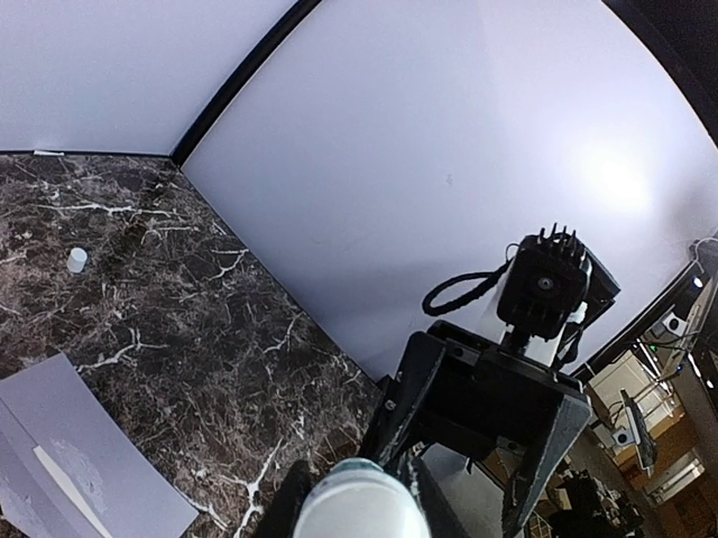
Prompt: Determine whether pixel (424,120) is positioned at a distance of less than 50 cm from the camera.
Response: no

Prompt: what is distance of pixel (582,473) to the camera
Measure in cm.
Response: 279.0

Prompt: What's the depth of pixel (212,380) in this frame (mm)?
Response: 472

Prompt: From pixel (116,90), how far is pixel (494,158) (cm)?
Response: 72.5

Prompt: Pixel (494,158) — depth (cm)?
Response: 70.2

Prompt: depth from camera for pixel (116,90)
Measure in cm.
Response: 54.7

